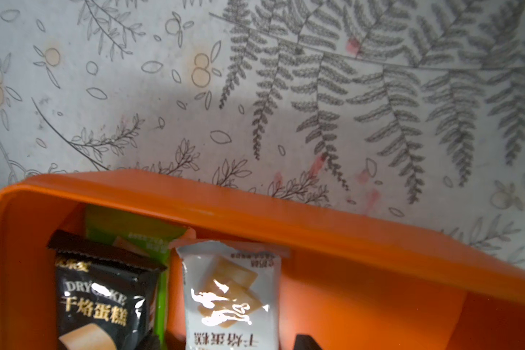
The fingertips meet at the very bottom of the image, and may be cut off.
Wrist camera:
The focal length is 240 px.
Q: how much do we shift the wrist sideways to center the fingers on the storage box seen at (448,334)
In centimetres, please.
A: Should be 10.2 cm to the right.
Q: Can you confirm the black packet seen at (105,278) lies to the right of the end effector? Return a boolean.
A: False
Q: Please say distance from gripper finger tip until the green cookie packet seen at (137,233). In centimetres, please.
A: roughly 6.2 cm
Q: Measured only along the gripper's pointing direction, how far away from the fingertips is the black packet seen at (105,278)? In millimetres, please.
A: Around 16 mm forward.
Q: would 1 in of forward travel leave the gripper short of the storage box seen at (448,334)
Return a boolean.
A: False
